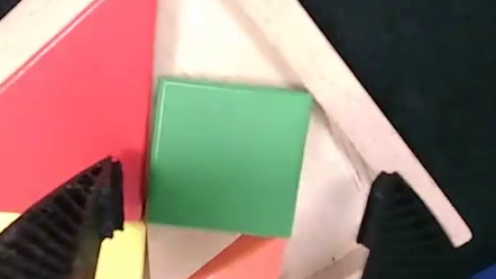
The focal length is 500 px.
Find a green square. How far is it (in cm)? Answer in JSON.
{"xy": [228, 141], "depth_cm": 12.0}
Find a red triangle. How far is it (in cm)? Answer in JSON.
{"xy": [71, 109], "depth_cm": 12.1}
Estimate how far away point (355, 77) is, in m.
0.124
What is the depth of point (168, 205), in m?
0.125
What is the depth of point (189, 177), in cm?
12.3
